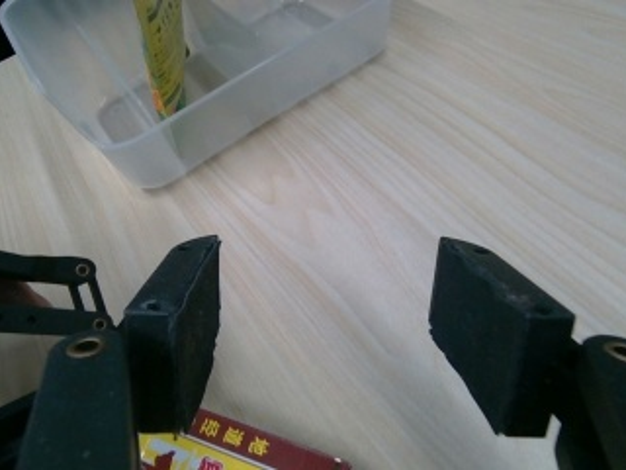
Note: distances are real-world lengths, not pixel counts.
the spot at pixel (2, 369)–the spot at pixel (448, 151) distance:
11.1 inches.
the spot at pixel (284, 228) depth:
9.7 inches.
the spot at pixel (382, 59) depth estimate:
12.6 inches.
